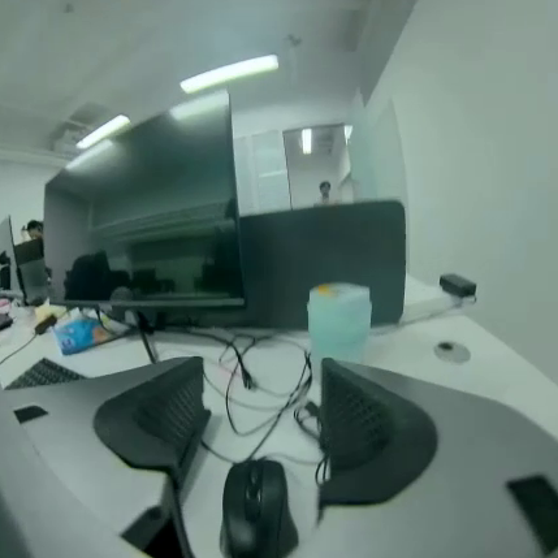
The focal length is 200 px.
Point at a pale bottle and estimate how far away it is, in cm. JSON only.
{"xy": [340, 318], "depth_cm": 23.9}
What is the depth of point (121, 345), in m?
0.441
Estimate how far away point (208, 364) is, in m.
0.359
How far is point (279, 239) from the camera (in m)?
0.400
